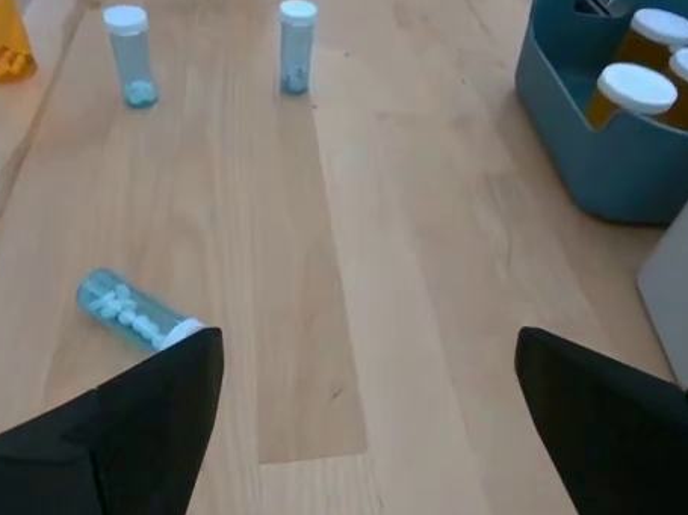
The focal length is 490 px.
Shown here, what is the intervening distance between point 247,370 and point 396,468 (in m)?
0.080

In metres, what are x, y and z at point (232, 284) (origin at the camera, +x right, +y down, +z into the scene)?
(-0.060, 0.015, 0.258)

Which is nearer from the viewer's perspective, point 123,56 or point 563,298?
point 563,298

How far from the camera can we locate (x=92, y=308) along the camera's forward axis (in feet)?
0.731

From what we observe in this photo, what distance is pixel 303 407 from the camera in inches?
8.71

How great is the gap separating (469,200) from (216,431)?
0.699 ft

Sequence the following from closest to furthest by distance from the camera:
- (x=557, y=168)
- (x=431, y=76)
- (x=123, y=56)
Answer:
(x=123, y=56) < (x=557, y=168) < (x=431, y=76)

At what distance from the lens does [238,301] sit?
252mm

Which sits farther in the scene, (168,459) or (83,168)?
(83,168)

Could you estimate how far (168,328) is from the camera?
0.693 feet

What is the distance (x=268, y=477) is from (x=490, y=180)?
0.241 metres

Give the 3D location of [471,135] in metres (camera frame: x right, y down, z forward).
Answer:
(0.095, -0.092, 0.372)

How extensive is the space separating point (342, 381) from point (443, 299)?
0.076 m

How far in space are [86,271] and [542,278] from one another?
25.3 cm

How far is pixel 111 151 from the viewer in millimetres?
309

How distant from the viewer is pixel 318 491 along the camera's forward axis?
0.654ft

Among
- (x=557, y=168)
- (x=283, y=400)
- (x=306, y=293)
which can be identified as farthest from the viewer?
(x=557, y=168)

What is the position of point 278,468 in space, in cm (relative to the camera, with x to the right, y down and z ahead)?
(-2.7, 8.9, 20.3)

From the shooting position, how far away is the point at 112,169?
300mm

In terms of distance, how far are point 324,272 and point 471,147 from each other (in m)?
0.164

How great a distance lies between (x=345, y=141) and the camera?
1.141 feet

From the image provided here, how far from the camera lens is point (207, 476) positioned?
0.196 meters

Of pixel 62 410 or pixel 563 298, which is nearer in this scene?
pixel 62 410
